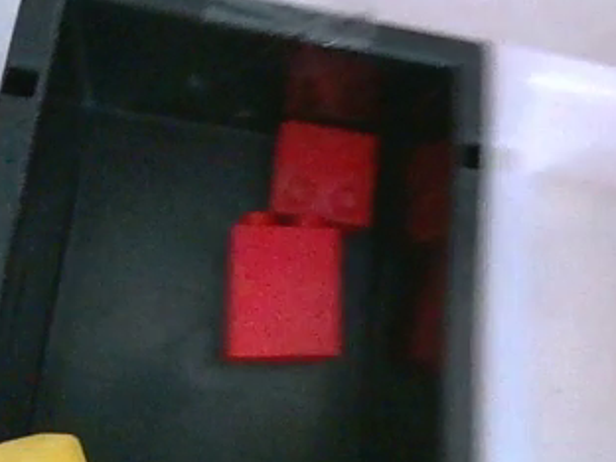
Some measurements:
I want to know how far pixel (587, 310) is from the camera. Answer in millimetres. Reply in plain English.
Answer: Looks like 284 millimetres.
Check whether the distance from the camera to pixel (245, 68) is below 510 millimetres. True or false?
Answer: true
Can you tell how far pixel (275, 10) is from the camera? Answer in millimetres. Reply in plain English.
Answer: 199 millimetres from the camera.
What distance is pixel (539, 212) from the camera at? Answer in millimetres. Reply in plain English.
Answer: Approximately 286 millimetres.
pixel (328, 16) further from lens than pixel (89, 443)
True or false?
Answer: false
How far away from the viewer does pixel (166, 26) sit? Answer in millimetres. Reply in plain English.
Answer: Estimated at 200 millimetres.
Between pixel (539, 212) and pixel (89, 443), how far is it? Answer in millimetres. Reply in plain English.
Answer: Roughly 172 millimetres in a straight line.
